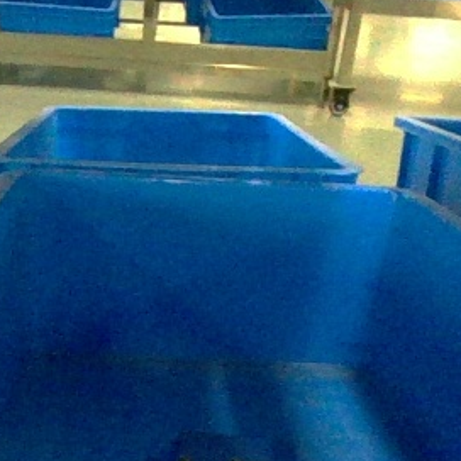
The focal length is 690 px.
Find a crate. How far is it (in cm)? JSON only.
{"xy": [134, 141], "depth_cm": 94.5}
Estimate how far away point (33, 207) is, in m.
0.525
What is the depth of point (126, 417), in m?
0.506
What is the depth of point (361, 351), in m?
0.571
